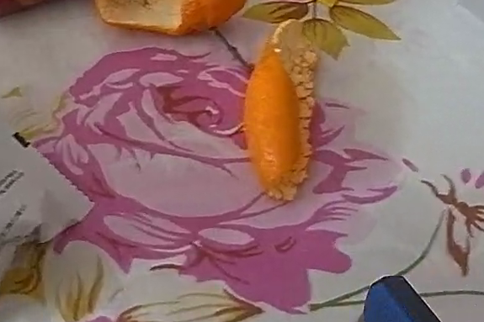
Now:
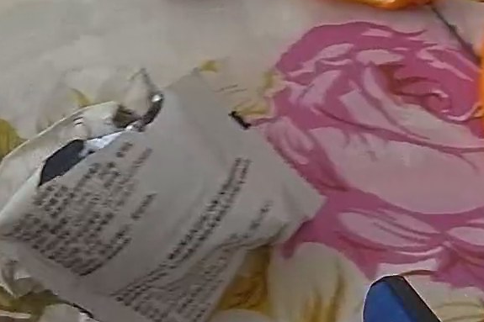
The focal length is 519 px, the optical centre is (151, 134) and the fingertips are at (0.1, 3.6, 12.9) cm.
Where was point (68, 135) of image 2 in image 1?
out of view
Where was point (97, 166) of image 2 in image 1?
out of view
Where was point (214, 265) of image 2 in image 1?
out of view
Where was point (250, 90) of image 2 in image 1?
[44, 112]
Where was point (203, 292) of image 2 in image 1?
out of view
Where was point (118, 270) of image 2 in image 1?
out of view
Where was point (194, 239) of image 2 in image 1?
out of view
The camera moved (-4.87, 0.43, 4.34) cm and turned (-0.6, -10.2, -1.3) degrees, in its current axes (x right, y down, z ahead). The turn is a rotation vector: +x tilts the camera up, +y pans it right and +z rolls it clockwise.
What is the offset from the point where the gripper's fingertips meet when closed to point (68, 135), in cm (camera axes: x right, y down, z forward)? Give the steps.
Match in image 1: out of view, so can't triangulate
Estimated depth ≈ 15.8 cm
Right of the camera = (x − centre x) × depth / focal length = (68 − 151) × 15.8 / 519 = -2.5 cm
Down from the camera = (y − centre y) × depth / focal length = (135 − 134) × 15.8 / 519 = 0.0 cm
From the fingertips = (right, down, depth) − fingertips = (-2.5, 0.0, 15.8) − (0.1, 3.6, 12.9) = (-2.6, -3.6, 2.9) cm
Between the fingers? no
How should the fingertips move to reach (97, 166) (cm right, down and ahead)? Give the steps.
Match in image 1: out of view, so can't triangulate
Estimated depth ≈ 13.6 cm
Right of the camera = (x − centre x) × depth / focal length = (97 − 151) × 13.6 / 519 = -1.4 cm
Down from the camera = (y − centre y) × depth / focal length = (166 − 134) × 13.6 / 519 = 0.8 cm
From the fingertips = (right, down, depth) − fingertips = (-1.4, 0.8, 13.6) − (0.1, 3.6, 12.9) = (-1.5, -2.8, 0.7) cm
Between the fingers? no
